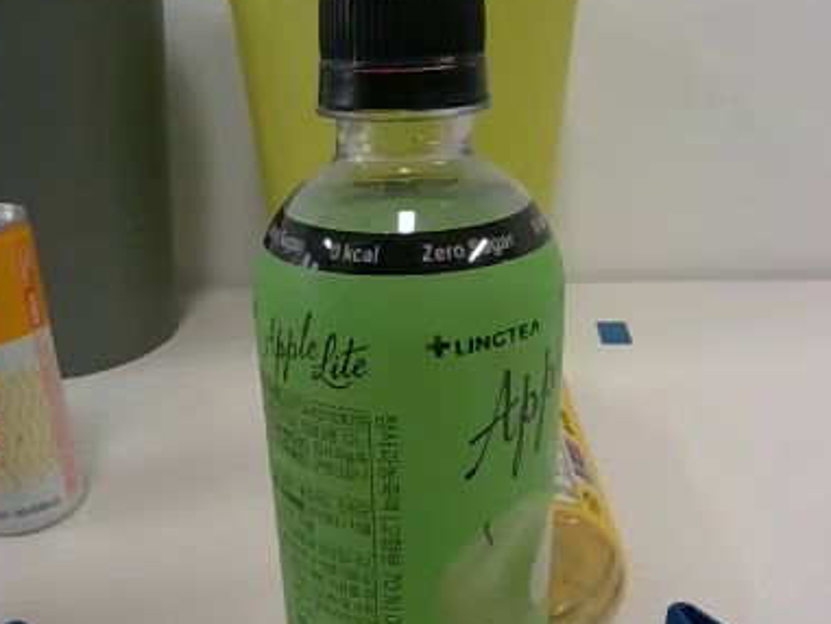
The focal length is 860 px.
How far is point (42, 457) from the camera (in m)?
0.360
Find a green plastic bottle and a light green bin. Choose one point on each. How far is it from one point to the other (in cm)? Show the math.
Green plastic bottle: pixel (415, 454), depth ≈ 15.9 cm
Light green bin: pixel (269, 94), depth ≈ 45.1 cm
Offset in the image plane ≈ 17.7 cm
Depth offset = 45.1 - 15.9 = 29.2 cm
Straight-line distance = √(offset in the image plane² + depth offset²) = √(17.7² + 29.2²) = 34.1 cm
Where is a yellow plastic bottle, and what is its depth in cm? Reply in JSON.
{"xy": [589, 540], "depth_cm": 26.3}
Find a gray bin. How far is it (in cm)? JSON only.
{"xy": [31, 147], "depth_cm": 45.7}
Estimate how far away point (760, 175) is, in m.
0.592
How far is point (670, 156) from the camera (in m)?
0.592
